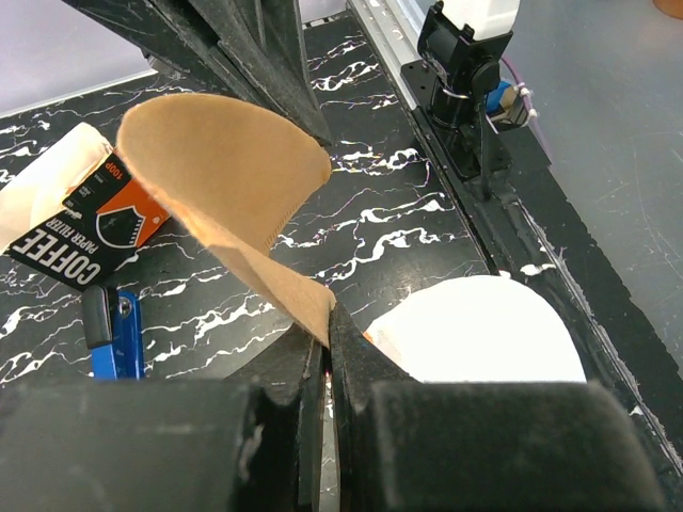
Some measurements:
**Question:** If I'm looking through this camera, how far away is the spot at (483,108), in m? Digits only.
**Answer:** 0.476

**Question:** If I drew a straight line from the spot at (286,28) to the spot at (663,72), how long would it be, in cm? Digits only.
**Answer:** 64.2

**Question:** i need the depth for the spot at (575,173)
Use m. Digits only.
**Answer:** 0.508

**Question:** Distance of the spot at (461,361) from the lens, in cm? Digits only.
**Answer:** 19.8

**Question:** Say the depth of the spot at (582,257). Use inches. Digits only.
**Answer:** 18.2

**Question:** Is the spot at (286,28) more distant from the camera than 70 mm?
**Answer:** Yes.

